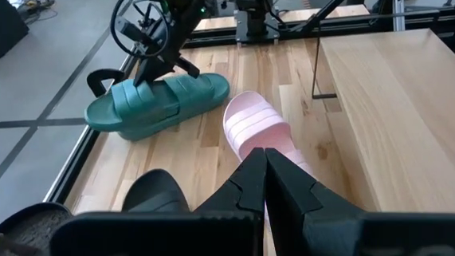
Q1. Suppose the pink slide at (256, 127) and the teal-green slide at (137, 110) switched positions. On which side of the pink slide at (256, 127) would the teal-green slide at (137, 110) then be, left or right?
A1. Right.

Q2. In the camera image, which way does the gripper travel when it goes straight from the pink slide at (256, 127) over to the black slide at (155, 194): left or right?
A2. Left.

